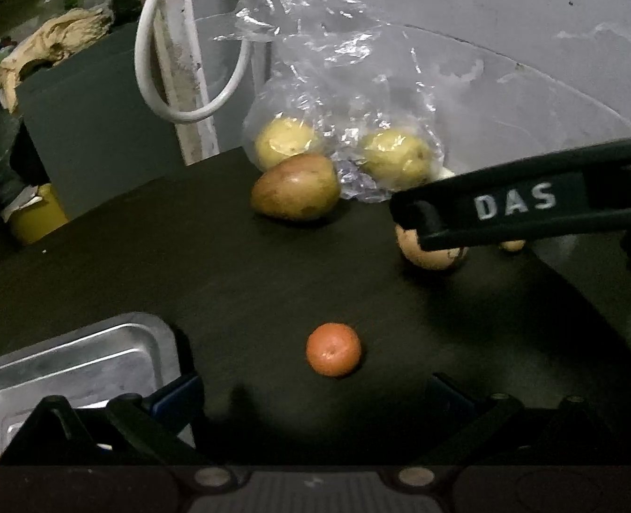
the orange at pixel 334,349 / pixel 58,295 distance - 23.7 cm.
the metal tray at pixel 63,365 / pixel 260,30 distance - 32.4 cm.
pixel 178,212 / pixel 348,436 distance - 23.7 cm.
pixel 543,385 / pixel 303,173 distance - 21.9 cm.
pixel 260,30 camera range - 27.6 cm.
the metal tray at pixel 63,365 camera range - 18.7 cm.
